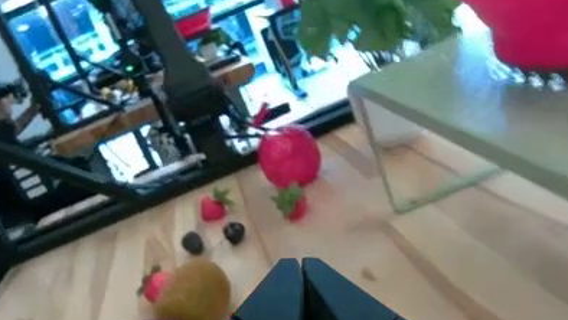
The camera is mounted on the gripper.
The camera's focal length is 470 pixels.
Which vertical rule-of-thirds line is the dark round fruit at (191,241) farther from: left or right?
right
For a person facing the camera, which one is on their left, the strawberry at (290,201) or the dark round fruit at (191,241)?
the strawberry
